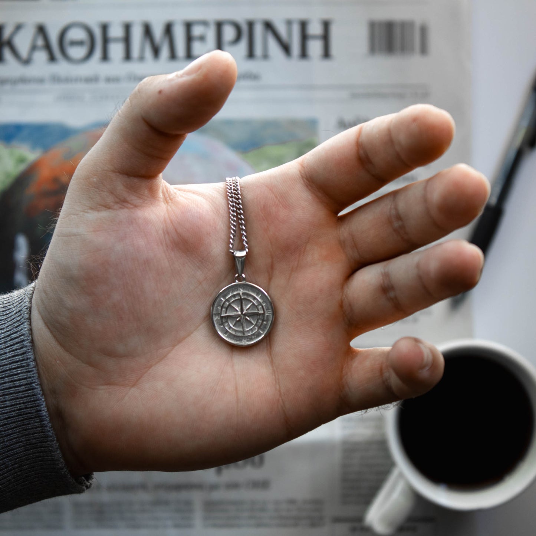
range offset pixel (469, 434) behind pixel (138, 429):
70 millimeters
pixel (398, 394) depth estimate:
252 millimeters
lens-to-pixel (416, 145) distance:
238 millimeters
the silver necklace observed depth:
267 millimeters
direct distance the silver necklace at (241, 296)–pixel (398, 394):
64 millimeters
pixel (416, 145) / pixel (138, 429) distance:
132 millimeters
